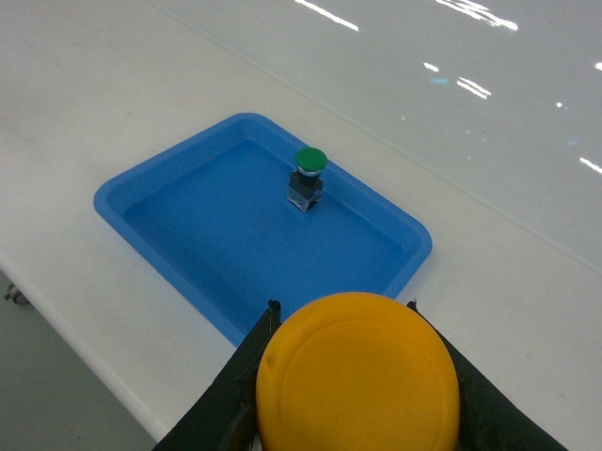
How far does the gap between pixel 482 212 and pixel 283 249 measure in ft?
0.988

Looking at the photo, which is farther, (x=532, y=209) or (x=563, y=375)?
(x=532, y=209)

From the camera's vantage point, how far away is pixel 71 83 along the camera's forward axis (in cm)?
57.5

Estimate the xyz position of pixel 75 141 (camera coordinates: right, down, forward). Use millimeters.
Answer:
(-312, -123, 501)

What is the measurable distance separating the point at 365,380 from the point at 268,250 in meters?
0.372

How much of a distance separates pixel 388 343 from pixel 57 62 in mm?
738

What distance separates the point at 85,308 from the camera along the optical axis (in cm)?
36.6

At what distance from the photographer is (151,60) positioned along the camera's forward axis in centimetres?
64.4

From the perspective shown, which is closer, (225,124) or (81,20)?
(225,124)

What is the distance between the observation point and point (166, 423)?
0.317 metres

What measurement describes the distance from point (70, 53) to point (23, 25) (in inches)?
4.47

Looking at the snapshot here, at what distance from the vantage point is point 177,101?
585 millimetres

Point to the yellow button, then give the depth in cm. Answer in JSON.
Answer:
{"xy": [358, 373], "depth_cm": 6.9}

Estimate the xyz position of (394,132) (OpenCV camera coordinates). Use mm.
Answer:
(138, -159, 599)

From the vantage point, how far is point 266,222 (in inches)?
18.19

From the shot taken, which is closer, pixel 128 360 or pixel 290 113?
pixel 128 360

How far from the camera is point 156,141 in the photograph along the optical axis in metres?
0.523

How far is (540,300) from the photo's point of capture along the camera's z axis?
46.2 cm
